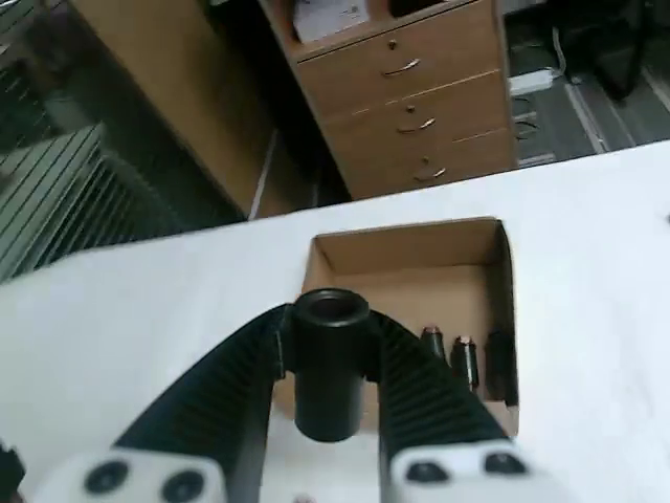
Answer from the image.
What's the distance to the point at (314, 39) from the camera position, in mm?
1272mm, roughly.
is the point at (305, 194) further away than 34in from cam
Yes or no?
yes
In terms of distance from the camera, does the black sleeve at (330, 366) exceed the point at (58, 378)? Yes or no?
no
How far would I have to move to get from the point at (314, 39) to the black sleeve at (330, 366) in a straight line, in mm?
It's about 1293mm.
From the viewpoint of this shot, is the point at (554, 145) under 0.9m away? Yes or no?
no
